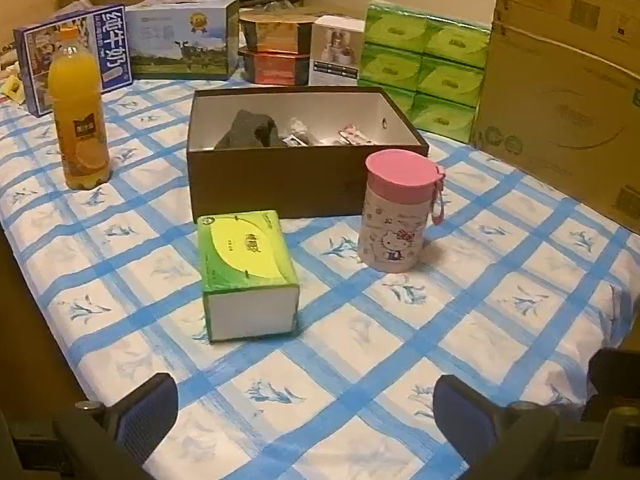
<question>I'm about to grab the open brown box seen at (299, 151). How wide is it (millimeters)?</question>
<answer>I'd say 339 millimeters.</answer>
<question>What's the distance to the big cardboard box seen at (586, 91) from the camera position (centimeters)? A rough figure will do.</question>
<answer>Roughly 68 centimeters from the viewpoint.</answer>
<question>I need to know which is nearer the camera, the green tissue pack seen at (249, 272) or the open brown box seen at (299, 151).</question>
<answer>Looks like the green tissue pack.</answer>
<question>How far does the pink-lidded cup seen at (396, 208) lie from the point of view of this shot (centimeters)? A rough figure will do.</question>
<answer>About 56 centimeters.</answer>
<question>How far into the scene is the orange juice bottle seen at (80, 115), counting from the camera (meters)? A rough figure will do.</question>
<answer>I'd estimate 0.68 meters.</answer>
